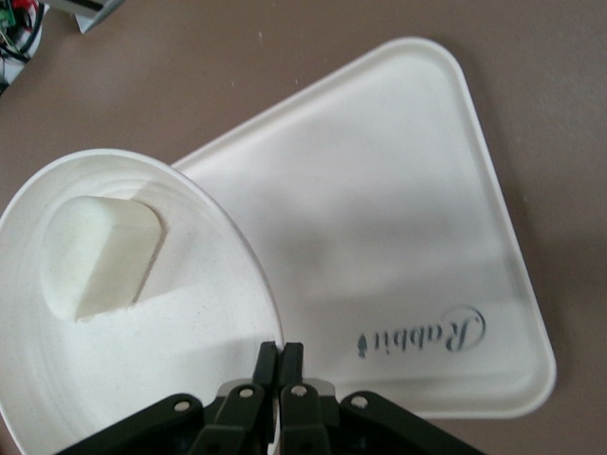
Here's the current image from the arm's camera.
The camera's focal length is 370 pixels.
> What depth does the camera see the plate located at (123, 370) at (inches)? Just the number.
8.9
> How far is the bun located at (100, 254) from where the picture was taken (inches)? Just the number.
7.0
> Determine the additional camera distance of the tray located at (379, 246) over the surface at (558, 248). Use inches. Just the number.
1.8
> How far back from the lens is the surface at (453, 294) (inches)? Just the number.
8.6
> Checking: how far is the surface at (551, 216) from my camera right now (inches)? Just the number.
7.5
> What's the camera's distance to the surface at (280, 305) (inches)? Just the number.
11.2
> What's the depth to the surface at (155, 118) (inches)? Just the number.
12.7
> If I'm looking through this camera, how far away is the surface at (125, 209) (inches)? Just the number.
7.4
